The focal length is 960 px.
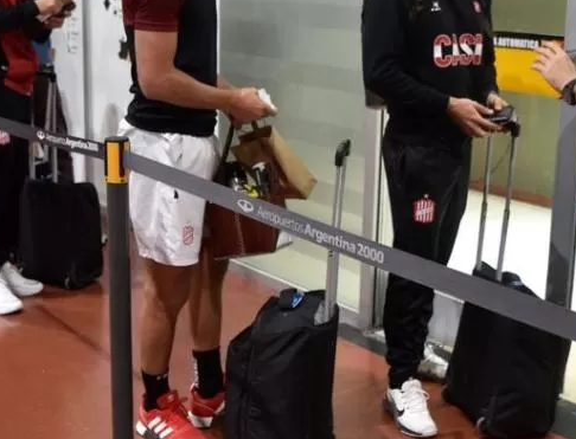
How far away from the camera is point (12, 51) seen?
3824mm

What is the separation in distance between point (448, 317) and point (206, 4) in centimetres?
169

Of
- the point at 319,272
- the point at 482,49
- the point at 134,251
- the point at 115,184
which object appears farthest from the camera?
the point at 134,251

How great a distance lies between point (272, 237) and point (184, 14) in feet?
2.28

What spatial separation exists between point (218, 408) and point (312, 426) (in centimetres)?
50

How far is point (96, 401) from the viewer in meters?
3.33

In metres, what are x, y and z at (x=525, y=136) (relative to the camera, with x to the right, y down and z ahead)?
(1.18, -0.41, 4.75)

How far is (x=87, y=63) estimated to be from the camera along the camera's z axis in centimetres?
550

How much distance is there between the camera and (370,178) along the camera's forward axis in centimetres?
381

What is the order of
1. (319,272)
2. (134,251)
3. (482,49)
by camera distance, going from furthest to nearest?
(134,251)
(319,272)
(482,49)

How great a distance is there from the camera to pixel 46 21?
3778mm

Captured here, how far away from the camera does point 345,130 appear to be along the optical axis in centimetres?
404

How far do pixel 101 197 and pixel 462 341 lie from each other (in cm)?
323

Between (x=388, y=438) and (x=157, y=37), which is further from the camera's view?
(x=388, y=438)

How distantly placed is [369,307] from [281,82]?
1121 mm

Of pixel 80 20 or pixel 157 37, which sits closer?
pixel 157 37

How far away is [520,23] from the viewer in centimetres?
362

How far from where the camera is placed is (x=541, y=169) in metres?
4.71

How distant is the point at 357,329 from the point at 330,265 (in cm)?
133

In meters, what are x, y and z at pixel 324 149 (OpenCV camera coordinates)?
(0.16, -0.31, 4.16)

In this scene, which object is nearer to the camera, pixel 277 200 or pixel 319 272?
pixel 277 200

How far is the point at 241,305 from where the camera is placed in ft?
14.2

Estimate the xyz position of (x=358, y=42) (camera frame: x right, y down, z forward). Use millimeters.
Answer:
(289, -729, 3881)
